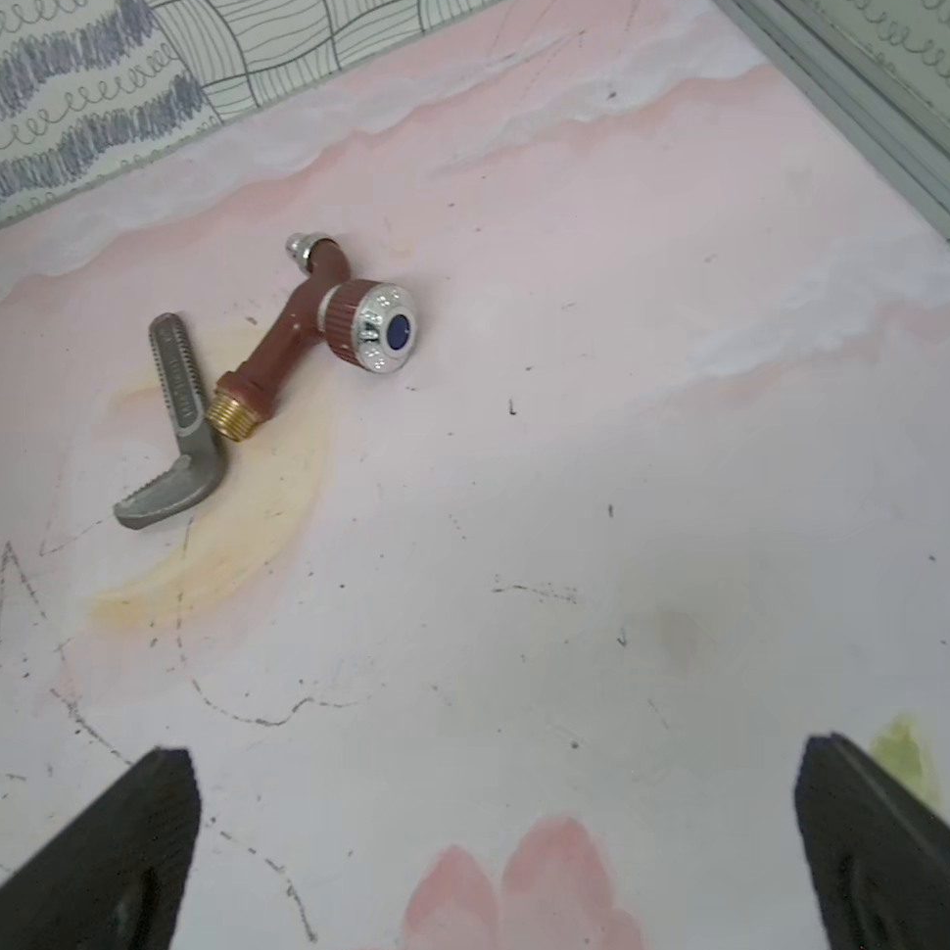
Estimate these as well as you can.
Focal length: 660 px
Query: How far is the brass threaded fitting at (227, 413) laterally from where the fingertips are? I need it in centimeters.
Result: Left: 12.0 cm
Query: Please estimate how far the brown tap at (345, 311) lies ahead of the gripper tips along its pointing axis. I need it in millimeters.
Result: Approx. 211 mm
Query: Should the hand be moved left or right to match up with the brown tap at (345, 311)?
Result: Left
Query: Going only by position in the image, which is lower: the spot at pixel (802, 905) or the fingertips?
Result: The spot at pixel (802, 905)
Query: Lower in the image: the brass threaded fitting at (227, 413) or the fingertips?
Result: The fingertips
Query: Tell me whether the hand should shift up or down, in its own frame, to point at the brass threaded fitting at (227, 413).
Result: Down
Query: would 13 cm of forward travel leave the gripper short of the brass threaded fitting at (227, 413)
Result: Yes
